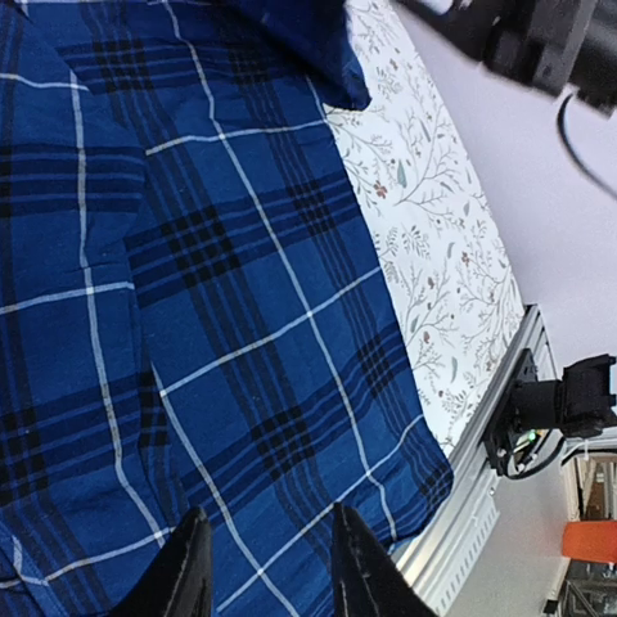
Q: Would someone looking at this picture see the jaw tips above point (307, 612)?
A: yes
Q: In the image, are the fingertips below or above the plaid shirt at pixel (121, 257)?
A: below
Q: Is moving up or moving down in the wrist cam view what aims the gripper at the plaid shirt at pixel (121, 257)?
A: up
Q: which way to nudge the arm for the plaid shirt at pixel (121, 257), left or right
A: left
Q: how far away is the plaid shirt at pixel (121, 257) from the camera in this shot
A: about 20.7 cm
